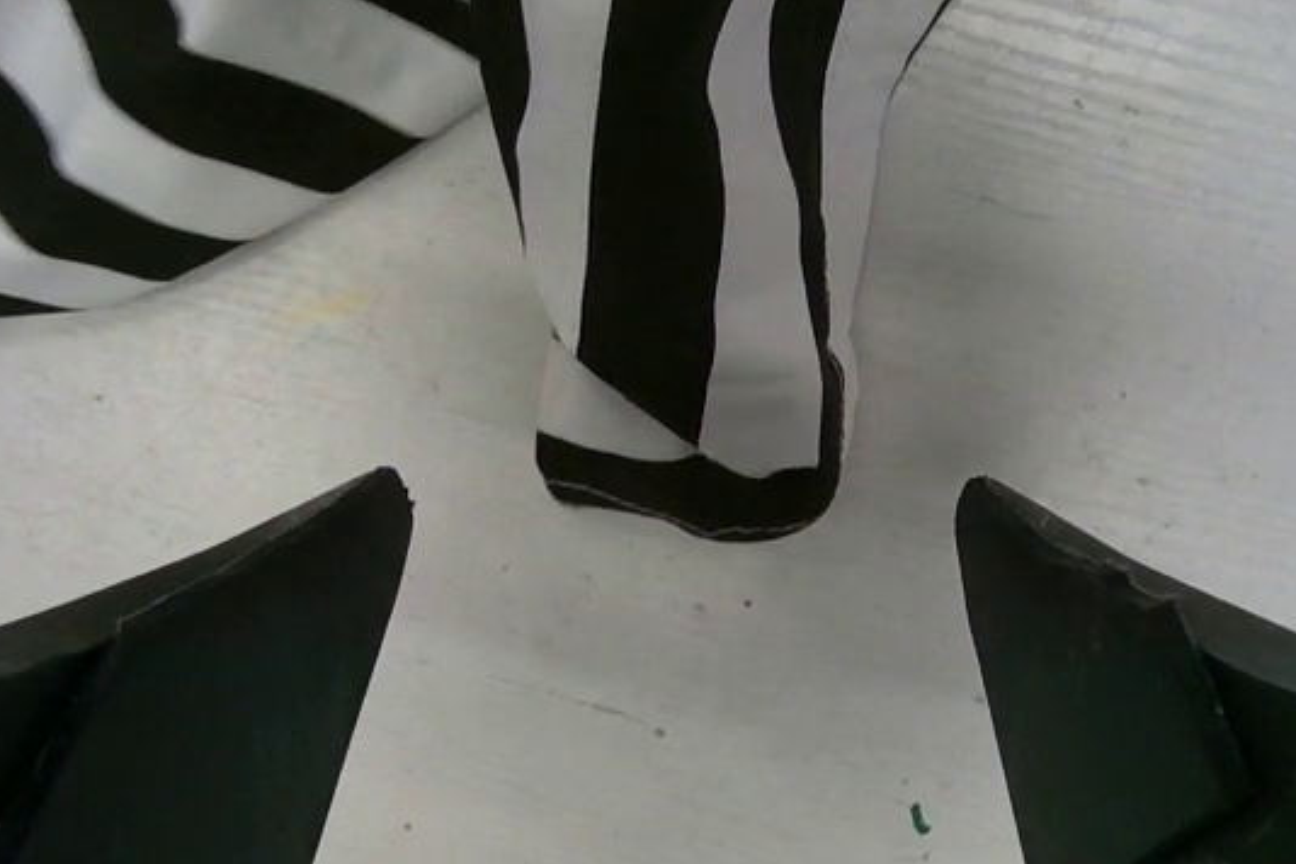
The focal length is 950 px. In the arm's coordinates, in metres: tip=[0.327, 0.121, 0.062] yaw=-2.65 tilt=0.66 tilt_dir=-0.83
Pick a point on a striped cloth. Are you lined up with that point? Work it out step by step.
Striped cloth: at (219, 6)
Going straight down, the gripper lands at: (732, 421)
Error right in the image ≈ -0.104 m
Error up in the image ≈ 0.081 m
Image right, in the arm's axes = (cos(yaw), sin(yaw)) = (cos(-2.65), sin(-2.65)) = (-0.882, -0.472)
Image up, in the arm's axes = (-sin(yaw), cos(yaw)) = (0.472, -0.882)
Move = error right × image right + error up × image up = -0.104 × (-0.882, -0.472) + 0.081 × (0.472, -0.882) = (0.130, -0.022) m
New position = tip + move = (0.327, 0.121) + (0.130, -0.022) = (0.457, 0.099) m
Distance to move = √(0.130² + (-0.022)²) = 0.132 m
Lined up (within 0.02 m)? 0.132 ≥ 0.02, so no
